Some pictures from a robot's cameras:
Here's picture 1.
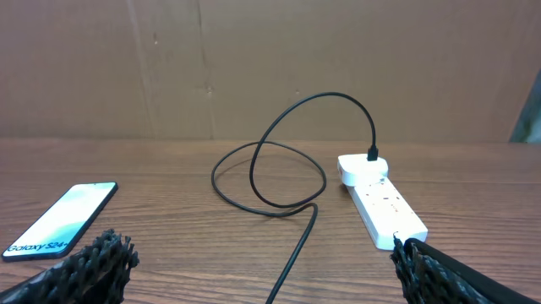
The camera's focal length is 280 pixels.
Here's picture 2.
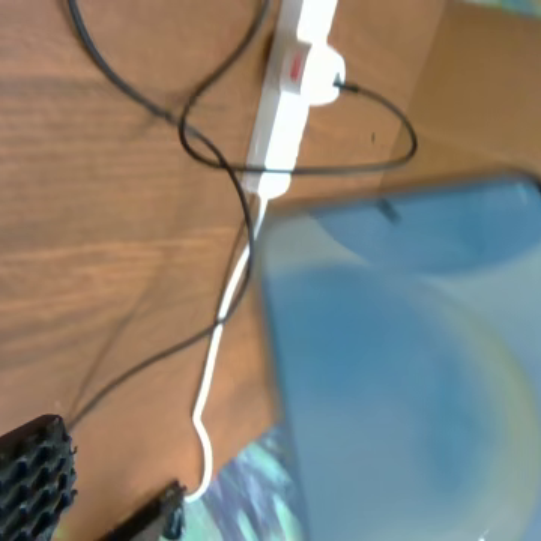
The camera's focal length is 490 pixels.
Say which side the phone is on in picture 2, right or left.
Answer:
right
